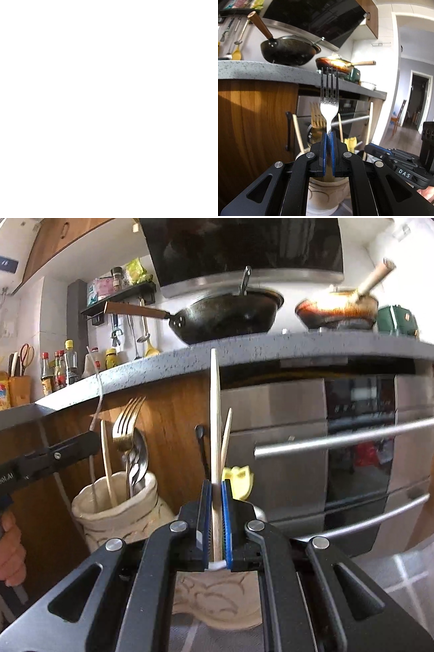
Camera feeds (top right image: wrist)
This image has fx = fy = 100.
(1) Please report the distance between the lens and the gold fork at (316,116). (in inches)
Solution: 5.9 inches from the camera.
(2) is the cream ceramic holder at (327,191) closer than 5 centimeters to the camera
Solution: No.
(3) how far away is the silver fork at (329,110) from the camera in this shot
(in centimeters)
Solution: I'd say 13.0 centimeters.
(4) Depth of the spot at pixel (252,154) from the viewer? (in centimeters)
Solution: Somewhere near 24.9 centimeters.
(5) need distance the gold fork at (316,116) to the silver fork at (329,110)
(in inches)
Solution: Roughly 1.1 inches.
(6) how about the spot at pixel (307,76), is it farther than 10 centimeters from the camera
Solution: Yes.
